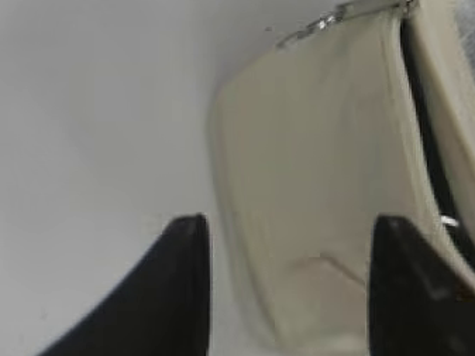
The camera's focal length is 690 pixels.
Distance from the claw tips to the zipper at pixel <409, 0> is estimated at 15.1 cm.
